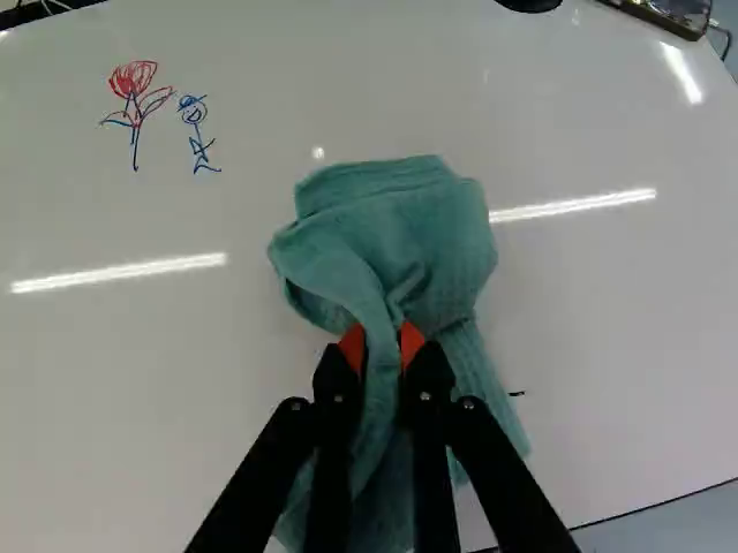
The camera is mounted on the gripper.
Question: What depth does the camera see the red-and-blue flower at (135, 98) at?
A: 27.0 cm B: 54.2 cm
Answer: A

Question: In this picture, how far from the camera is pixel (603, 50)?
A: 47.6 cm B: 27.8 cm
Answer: B

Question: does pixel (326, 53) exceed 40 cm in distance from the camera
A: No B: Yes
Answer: A

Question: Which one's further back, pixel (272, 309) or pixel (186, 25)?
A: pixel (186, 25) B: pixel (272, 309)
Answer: A

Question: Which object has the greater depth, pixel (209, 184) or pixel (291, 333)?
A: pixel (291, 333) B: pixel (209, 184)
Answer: B

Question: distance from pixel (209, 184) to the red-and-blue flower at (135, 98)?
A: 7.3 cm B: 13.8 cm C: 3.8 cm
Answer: B

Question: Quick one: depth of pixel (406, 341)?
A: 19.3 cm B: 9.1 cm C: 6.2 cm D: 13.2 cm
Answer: D

